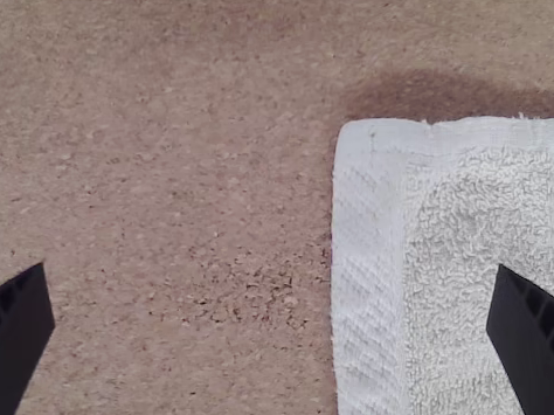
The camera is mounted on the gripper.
[request] Pixel <299, 4> or pixel <35, 296>: which one is nearer the camera? Answer in a sentence.
[reply] Looking at pixel <299, 4> and pixel <35, 296>, the camera sits closer to pixel <35, 296>.
[request] Depth to pixel <541, 7>, please. Give it in centimetres. Answer in a sentence.
[reply] From the viewpoint of this photo, pixel <541, 7> is 16.7 cm away.
[request] How long would a straight line from pixel <172, 173> to pixel <229, 156> be (centimetres)? Answer in a sentence.
[reply] The direct distance between pixel <172, 173> and pixel <229, 156> works out to 1.5 cm.
[request] Give me the depth of pixel <172, 173>. Give it in centimetres. Answer in a sentence.
[reply] From the look of it, pixel <172, 173> is 15.5 cm from the camera.
[request] Estimate how far pixel <299, 4> lies from pixel <541, 7> in the physical scene. Give it in centimetres. Tell me briefly.
[reply] The distance from pixel <541, 7> to pixel <299, 4> is 7.3 cm.
[request] Could you tell me how far apart pixel <172, 164> and pixel <35, 296> really are (centimetres)? Tell me briefly.
[reply] The Euclidean distance from pixel <172, 164> to pixel <35, 296> measures 5.0 cm.
